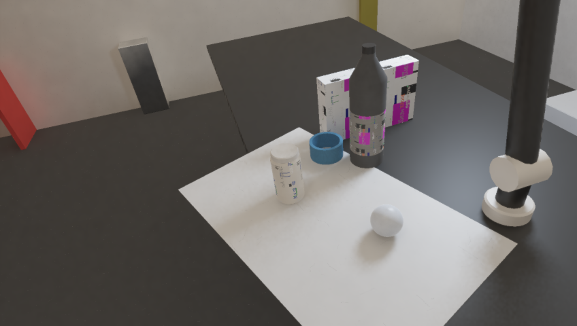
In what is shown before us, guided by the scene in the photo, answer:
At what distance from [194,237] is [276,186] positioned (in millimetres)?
1328

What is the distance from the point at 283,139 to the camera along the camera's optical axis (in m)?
1.104

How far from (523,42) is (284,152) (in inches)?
18.97

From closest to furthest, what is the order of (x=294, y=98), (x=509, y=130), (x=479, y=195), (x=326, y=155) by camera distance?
(x=509, y=130), (x=479, y=195), (x=326, y=155), (x=294, y=98)

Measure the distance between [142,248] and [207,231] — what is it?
0.360 meters

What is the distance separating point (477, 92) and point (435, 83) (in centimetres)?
14.3

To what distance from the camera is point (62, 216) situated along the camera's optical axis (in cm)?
229.2

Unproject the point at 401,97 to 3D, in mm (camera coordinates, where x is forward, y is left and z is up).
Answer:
(1052, -328, 191)

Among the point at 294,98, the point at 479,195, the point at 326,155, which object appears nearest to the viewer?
the point at 479,195

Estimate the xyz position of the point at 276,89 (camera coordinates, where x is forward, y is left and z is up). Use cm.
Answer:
(140.4, 4.6, 28.7)

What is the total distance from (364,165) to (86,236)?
1.877m

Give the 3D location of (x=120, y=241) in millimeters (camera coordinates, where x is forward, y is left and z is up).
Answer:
(2062, 962, -449)

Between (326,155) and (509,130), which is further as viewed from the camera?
(326,155)

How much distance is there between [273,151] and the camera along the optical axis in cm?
81.2

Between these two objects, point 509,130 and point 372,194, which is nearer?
point 509,130

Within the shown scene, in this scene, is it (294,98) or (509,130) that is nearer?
(509,130)

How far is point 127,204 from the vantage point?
231.9cm

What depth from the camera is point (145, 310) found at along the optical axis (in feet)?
5.515

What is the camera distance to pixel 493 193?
2.541 ft

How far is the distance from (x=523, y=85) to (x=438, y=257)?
0.347m

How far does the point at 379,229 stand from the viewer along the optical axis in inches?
28.55

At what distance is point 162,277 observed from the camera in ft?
5.984

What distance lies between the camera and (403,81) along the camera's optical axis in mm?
1025
